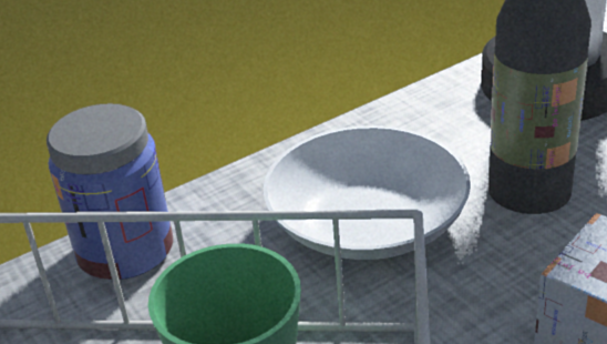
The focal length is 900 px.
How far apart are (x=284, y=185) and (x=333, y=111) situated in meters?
1.652

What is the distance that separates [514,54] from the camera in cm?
58.8

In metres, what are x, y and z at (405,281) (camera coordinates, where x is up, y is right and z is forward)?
(-0.073, 0.068, 0.606)

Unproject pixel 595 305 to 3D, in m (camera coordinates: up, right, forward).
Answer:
(-0.070, 0.152, 0.478)

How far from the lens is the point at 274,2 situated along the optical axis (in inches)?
112.96

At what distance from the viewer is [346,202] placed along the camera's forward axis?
674 mm

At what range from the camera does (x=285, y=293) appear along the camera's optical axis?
0.504 meters

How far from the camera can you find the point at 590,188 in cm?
67.3

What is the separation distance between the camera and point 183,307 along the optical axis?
20.19 inches

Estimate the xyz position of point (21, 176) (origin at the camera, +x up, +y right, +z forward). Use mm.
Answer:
(-12, -692, 2176)

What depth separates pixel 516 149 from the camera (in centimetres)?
62.6

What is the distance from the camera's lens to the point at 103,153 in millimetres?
565

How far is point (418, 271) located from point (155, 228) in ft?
0.710

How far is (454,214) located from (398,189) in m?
0.085

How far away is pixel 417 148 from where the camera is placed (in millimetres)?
687

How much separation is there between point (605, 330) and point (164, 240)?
0.976 feet
